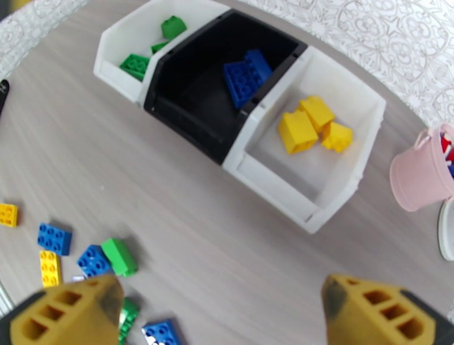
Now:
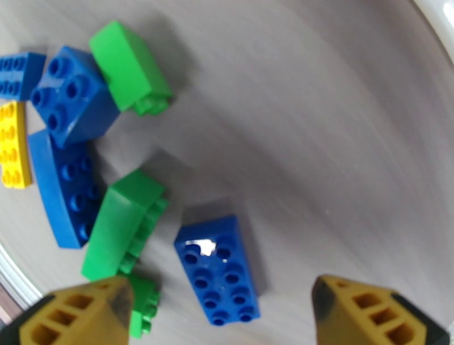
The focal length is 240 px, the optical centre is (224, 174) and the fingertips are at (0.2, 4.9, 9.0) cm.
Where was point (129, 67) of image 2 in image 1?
[119, 260]
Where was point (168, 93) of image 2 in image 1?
[135, 268]
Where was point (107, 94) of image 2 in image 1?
[111, 268]
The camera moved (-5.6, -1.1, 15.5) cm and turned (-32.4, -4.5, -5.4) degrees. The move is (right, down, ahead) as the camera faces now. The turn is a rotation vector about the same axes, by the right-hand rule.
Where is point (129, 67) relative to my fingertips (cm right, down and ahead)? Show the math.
Same point in image 1: (119, 260)
Lens distortion: too large to triangulate
Depth by eye ≈ 7.9 cm
Right of the camera ≈ -3.7 cm
Down from the camera ≈ -4.1 cm
Offset = (right, down, depth) - fingertips = (-3.7, -4.1, 7.9) - (0.2, 4.9, 9.0) = (-3.9, -9.0, -1.1) cm
Is that point where the fingertips would close? no
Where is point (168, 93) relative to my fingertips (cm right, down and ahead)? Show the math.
Same point in image 1: (135, 268)
Lens distortion: too large to triangulate
Depth by eye ≈ 10.2 cm
Right of the camera ≈ -2.5 cm
Down from the camera ≈ -3.7 cm
Offset = (right, down, depth) - fingertips = (-2.5, -3.7, 10.2) - (0.2, 4.9, 9.0) = (-2.7, -8.6, 1.2) cm
Is that point where the fingertips would close? no
